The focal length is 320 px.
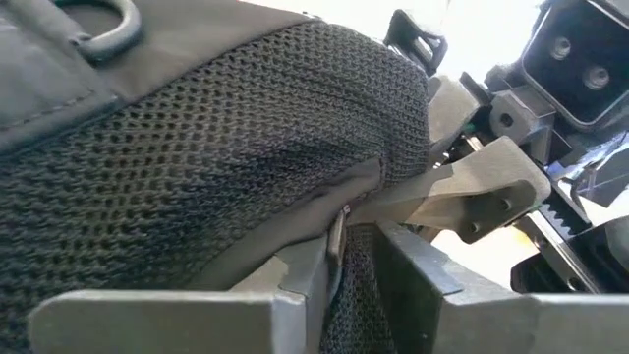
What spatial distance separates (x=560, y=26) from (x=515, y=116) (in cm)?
4.1

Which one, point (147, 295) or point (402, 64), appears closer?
point (147, 295)

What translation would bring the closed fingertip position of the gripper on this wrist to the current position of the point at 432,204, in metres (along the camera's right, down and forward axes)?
(0.038, -0.009, 0.023)

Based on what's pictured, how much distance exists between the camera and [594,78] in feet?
0.44

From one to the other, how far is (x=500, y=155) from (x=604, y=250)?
6.2cm

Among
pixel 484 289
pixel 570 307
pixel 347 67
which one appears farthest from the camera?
pixel 347 67

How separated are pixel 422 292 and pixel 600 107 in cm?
13.9

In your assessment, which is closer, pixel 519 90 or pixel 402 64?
pixel 402 64

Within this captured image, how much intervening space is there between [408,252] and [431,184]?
6.0 cm

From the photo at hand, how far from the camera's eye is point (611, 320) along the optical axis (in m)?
0.04

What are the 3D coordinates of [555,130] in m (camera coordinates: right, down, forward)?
(0.115, -0.024, 0.152)

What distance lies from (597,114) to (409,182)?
0.303 ft

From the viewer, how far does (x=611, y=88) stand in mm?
131

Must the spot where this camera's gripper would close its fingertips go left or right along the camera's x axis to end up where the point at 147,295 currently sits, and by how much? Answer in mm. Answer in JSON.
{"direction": "left", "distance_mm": 29}

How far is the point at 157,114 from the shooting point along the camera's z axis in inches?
3.00

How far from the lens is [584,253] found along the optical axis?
0.476ft

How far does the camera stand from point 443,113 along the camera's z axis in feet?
0.52

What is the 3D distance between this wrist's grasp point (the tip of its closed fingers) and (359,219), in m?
0.008

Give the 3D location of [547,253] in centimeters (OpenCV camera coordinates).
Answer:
(10.9, 3.5, 14.9)

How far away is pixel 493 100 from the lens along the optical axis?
0.516ft

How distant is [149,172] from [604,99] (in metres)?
0.18

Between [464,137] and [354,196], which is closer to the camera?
[354,196]

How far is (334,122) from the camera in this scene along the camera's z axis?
94 mm

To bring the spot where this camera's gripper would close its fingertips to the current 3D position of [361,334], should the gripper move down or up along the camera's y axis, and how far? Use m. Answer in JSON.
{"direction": "down", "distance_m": 0.031}

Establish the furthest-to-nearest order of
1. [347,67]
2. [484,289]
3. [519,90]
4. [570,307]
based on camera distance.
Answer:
[519,90]
[347,67]
[484,289]
[570,307]

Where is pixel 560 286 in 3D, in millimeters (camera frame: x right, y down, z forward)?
(120, 53, 155)

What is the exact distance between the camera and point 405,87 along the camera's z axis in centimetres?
10.8
